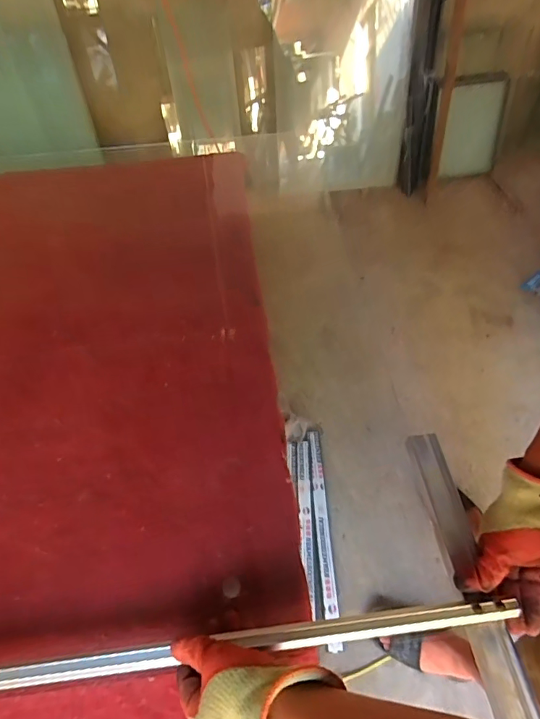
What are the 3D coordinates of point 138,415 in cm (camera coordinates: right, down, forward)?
(-21.6, 9.2, 70.7)

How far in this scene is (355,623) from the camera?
48.7cm

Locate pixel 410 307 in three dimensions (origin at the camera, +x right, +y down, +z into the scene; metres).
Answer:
(0.676, -0.252, 2.067)

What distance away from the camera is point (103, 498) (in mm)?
637

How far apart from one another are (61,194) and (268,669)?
4.449 feet

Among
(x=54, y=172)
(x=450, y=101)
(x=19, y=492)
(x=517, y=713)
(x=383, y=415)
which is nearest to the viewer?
(x=517, y=713)

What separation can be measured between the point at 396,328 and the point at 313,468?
2.709 ft

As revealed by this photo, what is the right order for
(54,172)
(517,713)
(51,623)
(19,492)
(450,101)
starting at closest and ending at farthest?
(517,713) < (51,623) < (19,492) < (54,172) < (450,101)

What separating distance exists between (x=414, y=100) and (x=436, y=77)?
143mm

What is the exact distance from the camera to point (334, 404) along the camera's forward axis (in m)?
1.680

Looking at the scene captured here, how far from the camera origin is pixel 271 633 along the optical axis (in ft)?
1.592

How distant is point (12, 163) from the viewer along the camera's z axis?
1.353 meters

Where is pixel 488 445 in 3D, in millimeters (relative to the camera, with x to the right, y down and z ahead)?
(768, 302, 1515)

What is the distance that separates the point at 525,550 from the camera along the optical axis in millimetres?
480

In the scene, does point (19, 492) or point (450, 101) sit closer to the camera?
point (19, 492)

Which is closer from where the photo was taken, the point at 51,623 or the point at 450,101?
the point at 51,623

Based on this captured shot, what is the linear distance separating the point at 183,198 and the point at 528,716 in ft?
5.256

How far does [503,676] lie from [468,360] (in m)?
1.486

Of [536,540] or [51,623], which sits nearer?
[536,540]

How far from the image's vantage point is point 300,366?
1.827 meters

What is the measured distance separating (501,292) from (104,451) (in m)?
2.033

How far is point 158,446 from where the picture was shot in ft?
2.224

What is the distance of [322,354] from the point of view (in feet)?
6.236
